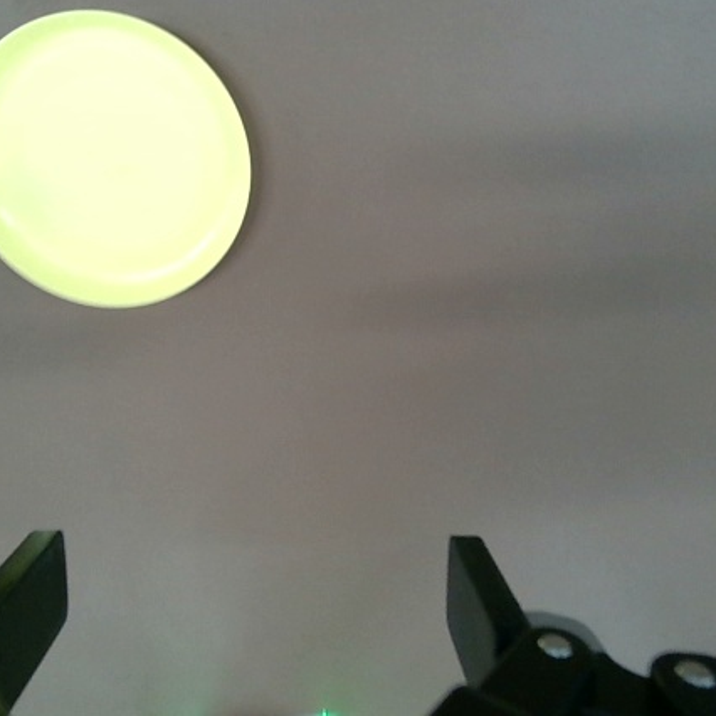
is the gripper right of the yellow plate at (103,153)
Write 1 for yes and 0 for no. 1
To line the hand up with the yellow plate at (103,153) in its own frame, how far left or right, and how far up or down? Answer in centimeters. 11.9 to the left, 13.4 up
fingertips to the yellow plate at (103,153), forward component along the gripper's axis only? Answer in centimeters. 27.6
